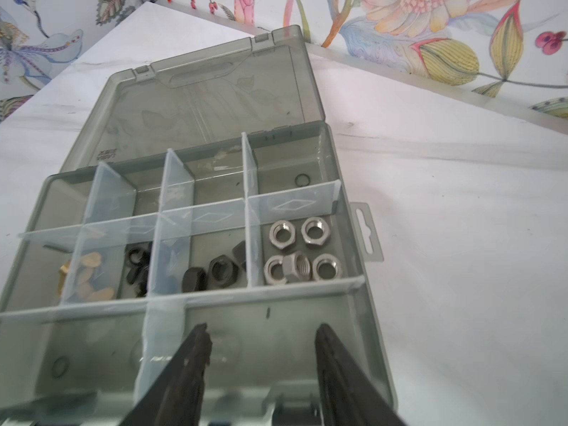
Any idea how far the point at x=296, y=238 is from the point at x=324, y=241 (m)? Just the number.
0.024
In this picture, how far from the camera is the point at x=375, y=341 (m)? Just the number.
0.151
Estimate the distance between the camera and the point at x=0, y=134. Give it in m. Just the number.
0.345
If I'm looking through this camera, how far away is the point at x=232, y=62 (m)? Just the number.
0.332
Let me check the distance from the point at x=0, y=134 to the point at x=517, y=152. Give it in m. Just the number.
0.694
